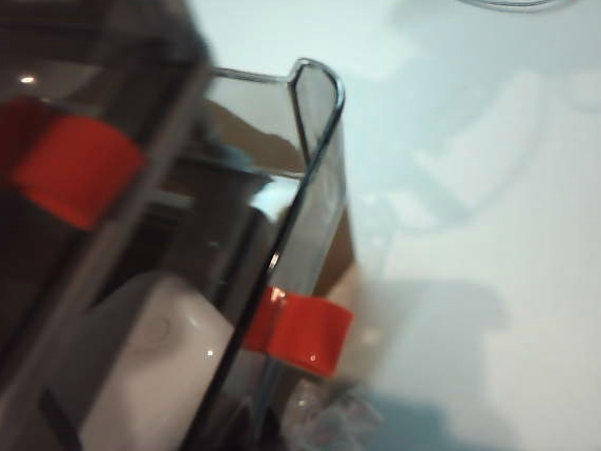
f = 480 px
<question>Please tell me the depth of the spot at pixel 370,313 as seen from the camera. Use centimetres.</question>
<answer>28.7 centimetres.</answer>
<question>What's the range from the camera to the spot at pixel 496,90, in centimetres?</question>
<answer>37.1 centimetres.</answer>
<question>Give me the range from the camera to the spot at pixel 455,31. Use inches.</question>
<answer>16.4 inches.</answer>
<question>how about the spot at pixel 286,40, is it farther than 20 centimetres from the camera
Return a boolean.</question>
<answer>True</answer>
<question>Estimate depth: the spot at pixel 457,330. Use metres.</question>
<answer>0.273 metres.</answer>
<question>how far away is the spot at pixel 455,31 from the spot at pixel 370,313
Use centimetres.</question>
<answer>27.3 centimetres.</answer>
